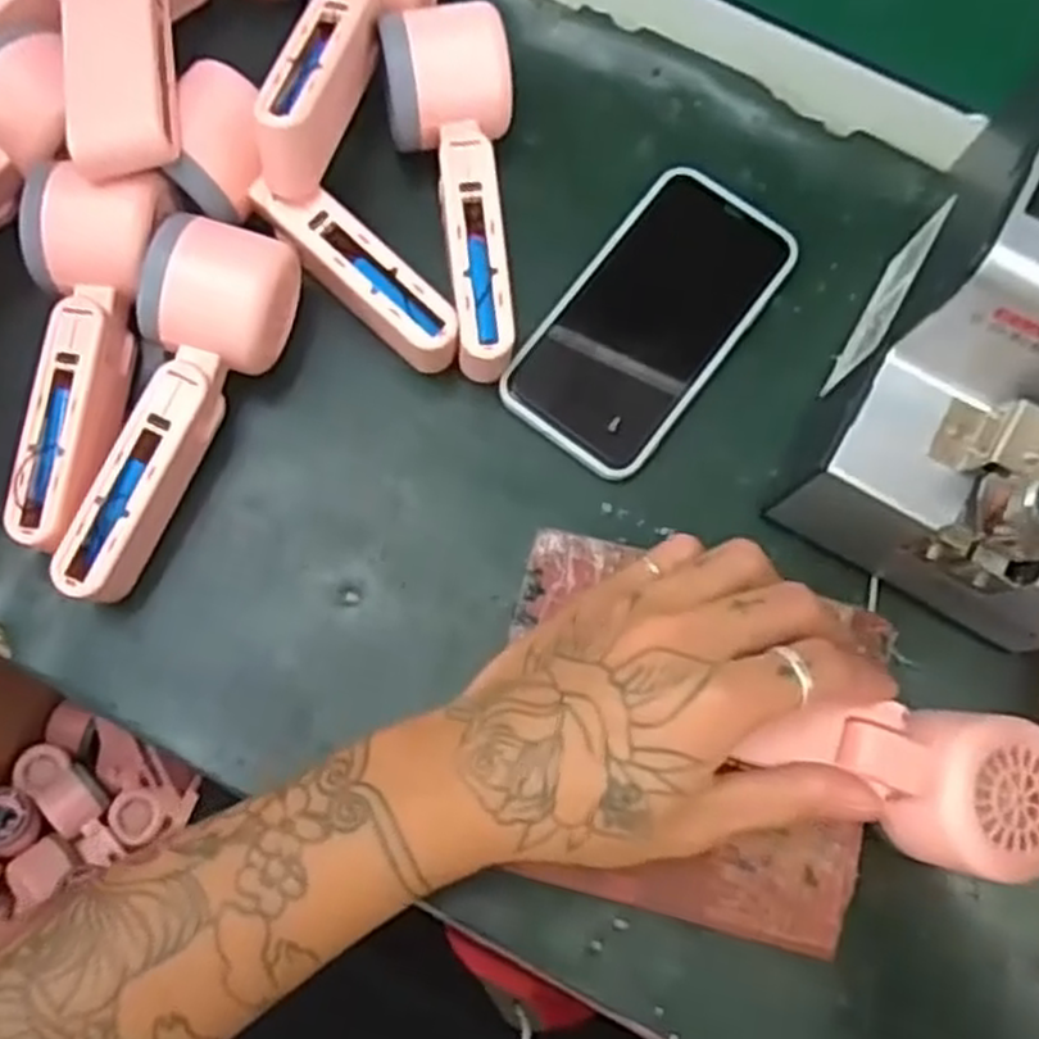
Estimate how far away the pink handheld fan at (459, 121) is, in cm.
43.2
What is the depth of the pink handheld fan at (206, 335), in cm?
40.9
